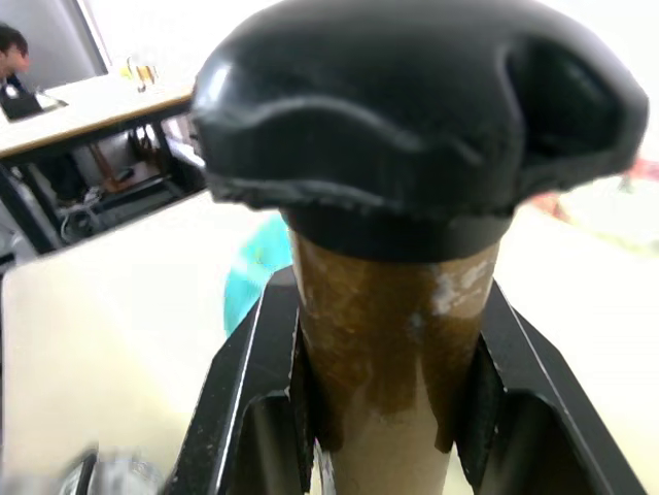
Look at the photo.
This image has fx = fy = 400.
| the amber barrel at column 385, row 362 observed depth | 2.2 in |
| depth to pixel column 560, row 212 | 19.1 in |
